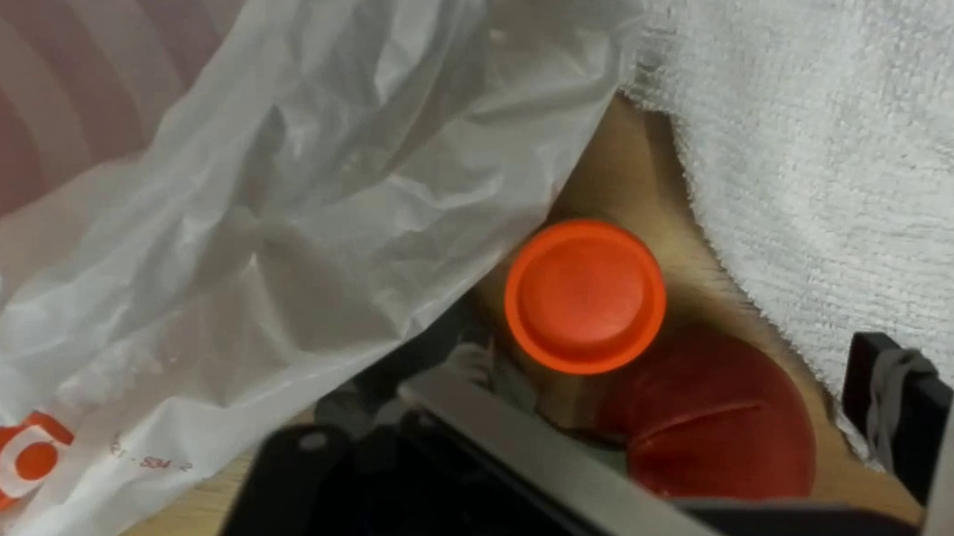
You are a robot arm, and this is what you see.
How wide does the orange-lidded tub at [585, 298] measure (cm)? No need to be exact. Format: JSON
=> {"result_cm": 5}
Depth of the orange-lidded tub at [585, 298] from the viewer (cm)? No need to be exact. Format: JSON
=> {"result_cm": 21}
